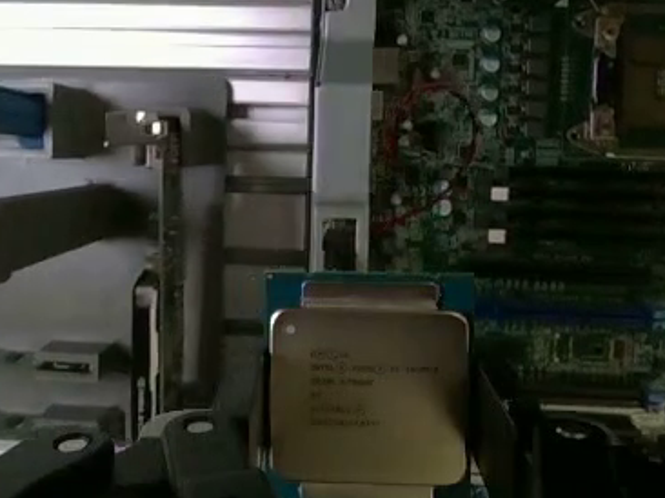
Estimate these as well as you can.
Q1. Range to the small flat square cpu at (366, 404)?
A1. around 14 centimeters

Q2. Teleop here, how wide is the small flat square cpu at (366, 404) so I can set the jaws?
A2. around 4 centimeters

